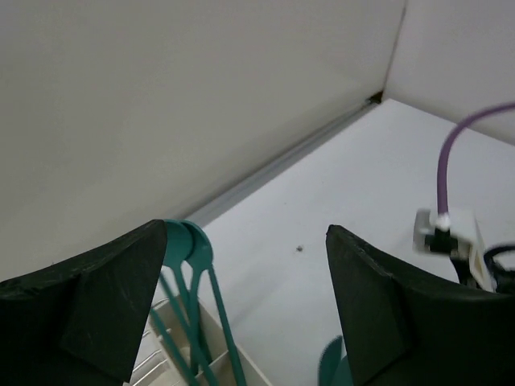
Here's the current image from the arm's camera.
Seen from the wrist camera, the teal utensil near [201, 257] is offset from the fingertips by 4 cm left.
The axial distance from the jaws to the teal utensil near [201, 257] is 4 cm.
